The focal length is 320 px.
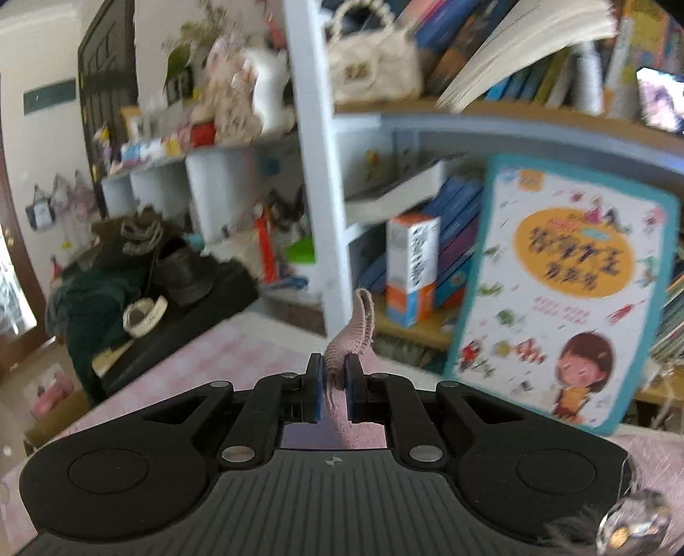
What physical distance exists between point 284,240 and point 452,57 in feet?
1.621

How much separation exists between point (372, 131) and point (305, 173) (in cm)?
19.1

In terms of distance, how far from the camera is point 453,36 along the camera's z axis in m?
0.272

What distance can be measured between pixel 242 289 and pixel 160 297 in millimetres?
162

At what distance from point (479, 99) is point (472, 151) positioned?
0.252 meters

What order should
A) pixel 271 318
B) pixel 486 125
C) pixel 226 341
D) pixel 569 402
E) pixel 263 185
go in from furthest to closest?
pixel 263 185
pixel 271 318
pixel 226 341
pixel 486 125
pixel 569 402

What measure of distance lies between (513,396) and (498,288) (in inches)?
5.07

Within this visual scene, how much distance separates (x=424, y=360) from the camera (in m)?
0.428

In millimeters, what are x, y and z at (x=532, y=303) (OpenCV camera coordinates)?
(218, 19, 298)

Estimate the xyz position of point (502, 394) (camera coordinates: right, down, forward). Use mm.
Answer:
(201, 128, 320)

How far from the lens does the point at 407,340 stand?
0.460m

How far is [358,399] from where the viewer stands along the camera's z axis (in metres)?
0.092

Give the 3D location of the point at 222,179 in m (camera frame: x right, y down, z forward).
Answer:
(-0.264, -0.256, 0.715)

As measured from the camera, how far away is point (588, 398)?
0.830 ft

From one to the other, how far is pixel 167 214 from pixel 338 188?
32.78 inches

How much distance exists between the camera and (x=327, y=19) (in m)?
0.291

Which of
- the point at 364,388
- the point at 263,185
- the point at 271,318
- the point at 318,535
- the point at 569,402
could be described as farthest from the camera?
the point at 263,185

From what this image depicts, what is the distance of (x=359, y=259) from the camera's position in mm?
475

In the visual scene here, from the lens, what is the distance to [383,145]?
528 millimetres

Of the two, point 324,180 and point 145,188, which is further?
point 145,188

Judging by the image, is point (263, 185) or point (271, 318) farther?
point (263, 185)

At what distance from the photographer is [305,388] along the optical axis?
0.315 feet

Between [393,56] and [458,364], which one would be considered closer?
[393,56]
